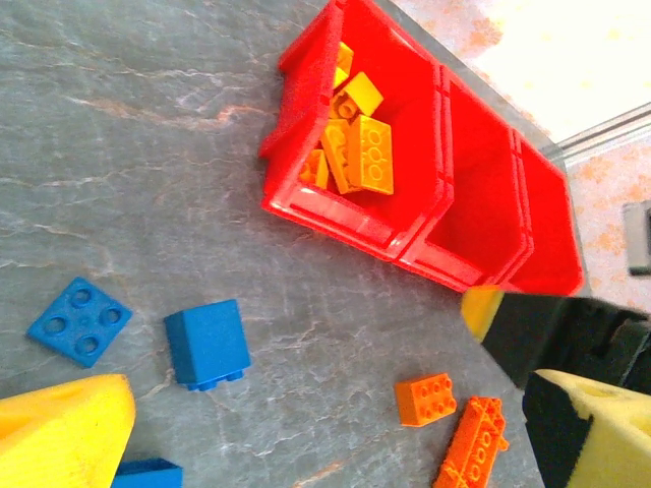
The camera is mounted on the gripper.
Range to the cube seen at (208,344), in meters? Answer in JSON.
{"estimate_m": 0.208}
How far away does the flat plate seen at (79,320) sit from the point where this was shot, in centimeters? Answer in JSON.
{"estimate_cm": 18.5}
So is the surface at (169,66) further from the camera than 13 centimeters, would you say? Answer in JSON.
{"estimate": true}
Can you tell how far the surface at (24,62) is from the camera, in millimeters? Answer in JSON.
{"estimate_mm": 218}
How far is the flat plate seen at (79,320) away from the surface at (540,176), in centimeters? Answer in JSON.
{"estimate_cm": 47.6}
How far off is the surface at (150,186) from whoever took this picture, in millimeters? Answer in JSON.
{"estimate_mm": 243}
